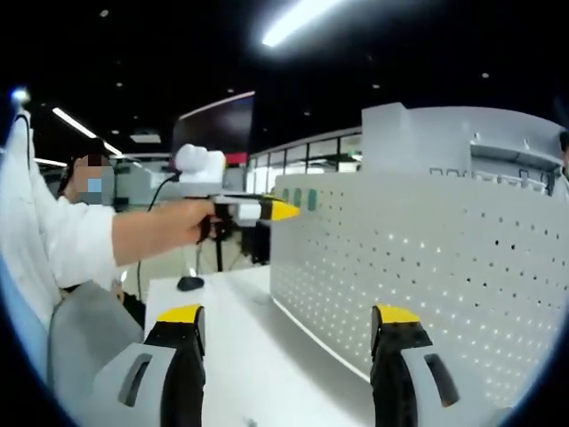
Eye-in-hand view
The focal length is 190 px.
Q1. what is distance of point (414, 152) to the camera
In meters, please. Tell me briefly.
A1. Close to 2.11 m.

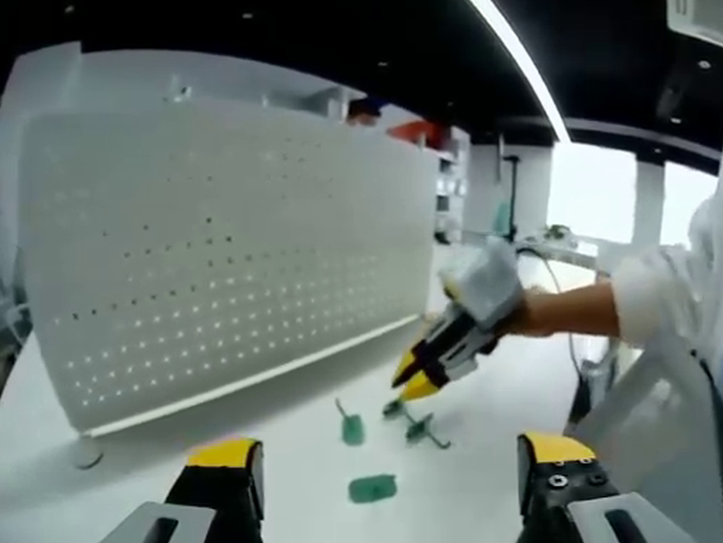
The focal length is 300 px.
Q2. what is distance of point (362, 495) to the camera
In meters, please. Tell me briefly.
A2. Close to 0.22 m.

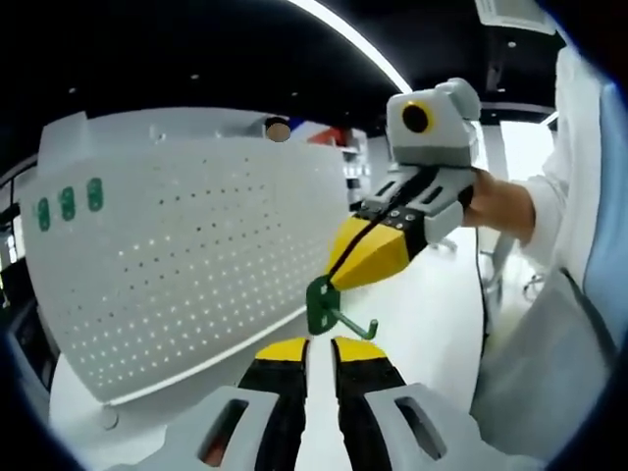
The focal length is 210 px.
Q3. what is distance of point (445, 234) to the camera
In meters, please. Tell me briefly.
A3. Close to 0.12 m.

